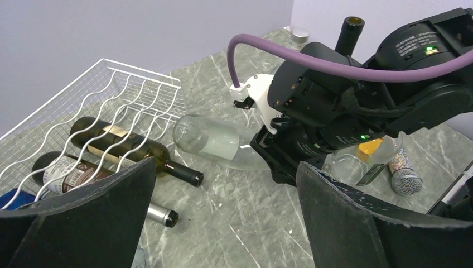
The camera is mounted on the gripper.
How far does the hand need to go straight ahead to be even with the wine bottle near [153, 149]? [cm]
19.9
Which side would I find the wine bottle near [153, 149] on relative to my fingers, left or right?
left
